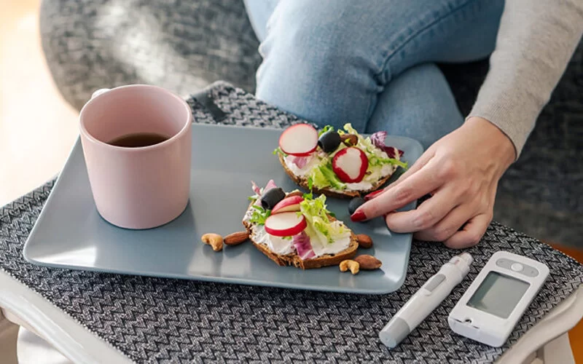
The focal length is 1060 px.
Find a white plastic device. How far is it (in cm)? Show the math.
Position in the image: (498, 298)
Endpoints: (463, 335), (532, 259)
Apparent size = √((532 − 463)² + (335 − 259)²) = 103 px
Physical size ≈ 8.1 cm
Depth = focal length × physical size ÷ apparent size = 1060 × 8.1 ÷ 103 = 83.4 cm
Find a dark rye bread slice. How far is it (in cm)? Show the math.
Position in the image: (327, 190)
Endpoints: (283, 169), (375, 190)
Apparent size = √((375 − 283)² + (190 − 169)²) = 94 px
Physical size ≈ 8.2 cm
Depth = focal length × physical size ÷ apparent size = 1060 × 8.2 ÷ 94 = 92.5 cm
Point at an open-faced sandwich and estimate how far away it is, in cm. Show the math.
Position in the image: (337, 160)
Endpoints: (274, 151), (405, 167)
Apparent size = √((405 − 274)² + (167 − 151)²) = 132 px
Physical size ≈ 11.5 cm
Depth = focal length × physical size ÷ apparent size = 1060 × 11.5 ÷ 132 = 92.3 cm
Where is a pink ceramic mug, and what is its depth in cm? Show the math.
Position in the image: (138, 167)
Endpoints: (129, 86), (146, 227)
Apparent size = √((146 − 129)² + (227 − 86)²) = 142 px
Physical size ≈ 11.5 cm
Depth = focal length × physical size ÷ apparent size = 1060 × 11.5 ÷ 142 = 85.8 cm
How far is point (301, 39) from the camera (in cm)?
104.9
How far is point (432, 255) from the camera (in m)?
0.893
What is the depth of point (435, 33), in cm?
108.9
